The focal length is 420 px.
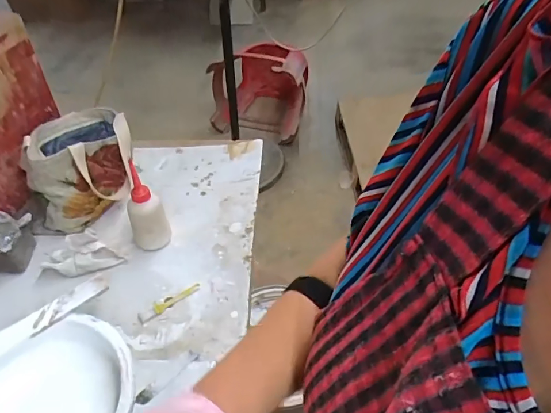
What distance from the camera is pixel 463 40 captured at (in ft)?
0.746

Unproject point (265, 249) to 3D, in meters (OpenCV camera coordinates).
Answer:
(-0.039, 0.165, 1.633)

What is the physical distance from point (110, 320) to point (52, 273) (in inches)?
5.55

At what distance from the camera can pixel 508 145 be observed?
0.186 meters

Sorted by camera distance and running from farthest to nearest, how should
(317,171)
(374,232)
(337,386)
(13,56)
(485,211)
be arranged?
(317,171) > (13,56) > (374,232) > (337,386) > (485,211)

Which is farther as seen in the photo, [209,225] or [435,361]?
[209,225]

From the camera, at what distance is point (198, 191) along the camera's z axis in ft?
2.776

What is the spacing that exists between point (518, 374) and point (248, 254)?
557 millimetres

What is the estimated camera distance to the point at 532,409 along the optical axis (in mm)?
162

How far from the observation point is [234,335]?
2.007 ft

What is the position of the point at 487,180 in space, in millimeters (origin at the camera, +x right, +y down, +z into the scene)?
(96, -12, 192)

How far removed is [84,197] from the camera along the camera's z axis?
2.404 ft

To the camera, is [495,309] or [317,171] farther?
[317,171]

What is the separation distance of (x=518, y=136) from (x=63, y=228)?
2.441 ft

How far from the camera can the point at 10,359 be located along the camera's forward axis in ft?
1.705

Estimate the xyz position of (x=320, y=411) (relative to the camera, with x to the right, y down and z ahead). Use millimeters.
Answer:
(26, 119, 247)

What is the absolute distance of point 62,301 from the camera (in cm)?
55.3

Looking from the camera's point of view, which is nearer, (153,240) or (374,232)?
(374,232)

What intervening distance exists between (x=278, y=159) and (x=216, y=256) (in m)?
1.134

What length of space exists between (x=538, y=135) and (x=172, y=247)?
2.086ft

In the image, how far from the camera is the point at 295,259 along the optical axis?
5.338ft

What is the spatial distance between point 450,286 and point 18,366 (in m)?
0.536

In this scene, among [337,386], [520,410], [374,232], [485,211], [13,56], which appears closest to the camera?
[520,410]
